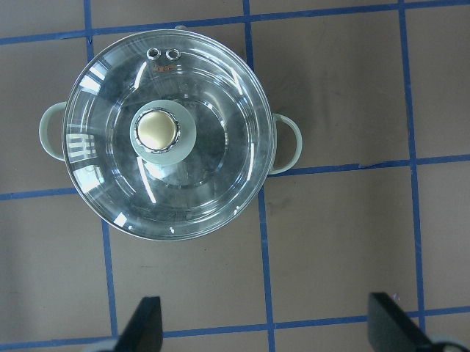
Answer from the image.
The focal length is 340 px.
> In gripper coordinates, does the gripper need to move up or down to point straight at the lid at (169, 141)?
The gripper should go up.
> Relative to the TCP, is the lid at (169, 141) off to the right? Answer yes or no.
No.
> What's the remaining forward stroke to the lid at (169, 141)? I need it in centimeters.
About 17.3 cm along the axis.
